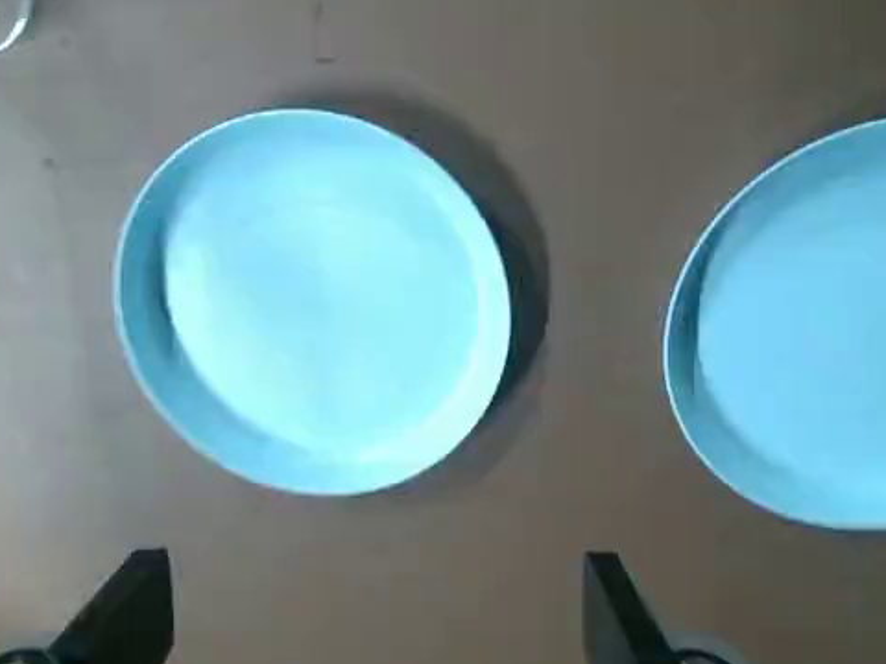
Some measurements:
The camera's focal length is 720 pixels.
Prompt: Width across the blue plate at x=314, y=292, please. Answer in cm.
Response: 18.7

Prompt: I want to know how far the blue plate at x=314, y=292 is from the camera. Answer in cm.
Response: 33.9

